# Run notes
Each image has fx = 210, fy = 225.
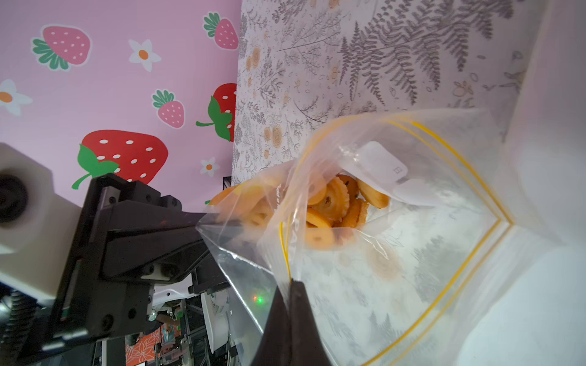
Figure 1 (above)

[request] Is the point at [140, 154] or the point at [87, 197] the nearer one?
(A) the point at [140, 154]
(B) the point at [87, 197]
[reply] (B) the point at [87, 197]
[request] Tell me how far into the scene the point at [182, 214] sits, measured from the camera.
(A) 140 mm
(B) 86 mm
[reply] (A) 140 mm
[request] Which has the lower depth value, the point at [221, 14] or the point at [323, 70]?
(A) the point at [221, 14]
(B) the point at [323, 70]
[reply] (B) the point at [323, 70]
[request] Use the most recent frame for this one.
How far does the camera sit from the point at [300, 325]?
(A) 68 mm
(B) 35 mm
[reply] (A) 68 mm
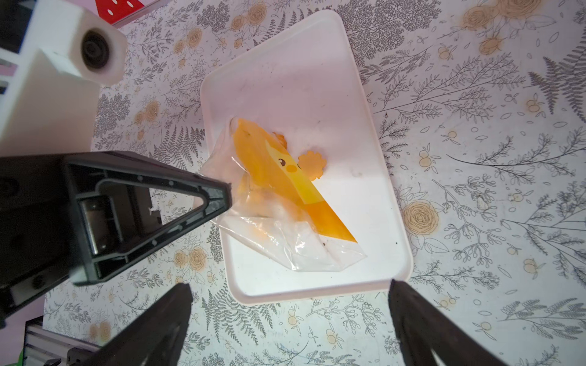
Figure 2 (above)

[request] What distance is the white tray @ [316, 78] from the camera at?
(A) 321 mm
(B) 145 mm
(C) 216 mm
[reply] (A) 321 mm
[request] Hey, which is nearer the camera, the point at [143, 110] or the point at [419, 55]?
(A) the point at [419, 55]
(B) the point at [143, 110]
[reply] (A) the point at [419, 55]
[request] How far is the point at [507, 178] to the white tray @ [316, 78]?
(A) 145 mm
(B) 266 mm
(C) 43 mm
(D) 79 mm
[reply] (B) 266 mm
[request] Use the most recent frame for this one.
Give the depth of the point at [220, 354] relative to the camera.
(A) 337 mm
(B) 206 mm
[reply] (A) 337 mm
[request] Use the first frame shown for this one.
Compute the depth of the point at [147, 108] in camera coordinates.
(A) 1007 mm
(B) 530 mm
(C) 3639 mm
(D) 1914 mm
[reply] (B) 530 mm
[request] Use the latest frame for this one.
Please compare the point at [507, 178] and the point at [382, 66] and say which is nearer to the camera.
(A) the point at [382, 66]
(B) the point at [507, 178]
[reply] (B) the point at [507, 178]
